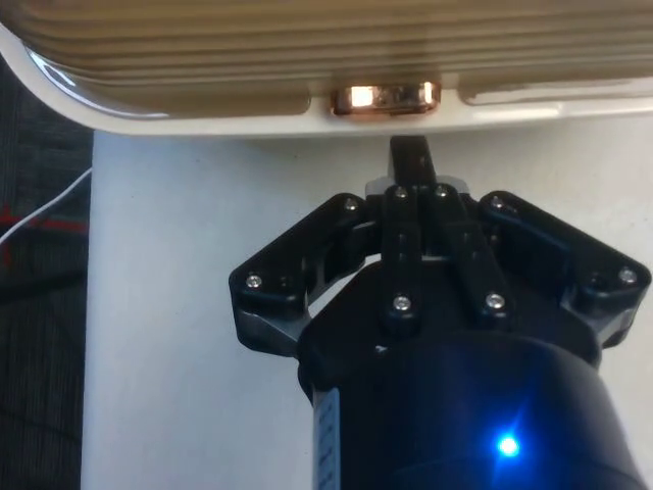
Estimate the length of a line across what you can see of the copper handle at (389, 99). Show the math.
Real span ≈ 4.3 cm
Endpoints: (330, 103), (439, 96)
Apparent span = √((439 − 330)² + (103 − 96)²) = 109 px
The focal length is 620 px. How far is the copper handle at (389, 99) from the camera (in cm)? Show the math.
Distance from the camera = focal length × real span ÷ apparent span = 620 × 4.3 ÷ 109 = 24.5 cm
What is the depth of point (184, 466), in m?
0.436
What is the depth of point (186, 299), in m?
0.424
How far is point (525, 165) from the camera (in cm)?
39.2
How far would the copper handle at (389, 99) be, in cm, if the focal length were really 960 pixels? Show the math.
Distance from the camera = focal length × real span ÷ apparent span = 960 × 4.3 ÷ 109 = 37.9 cm
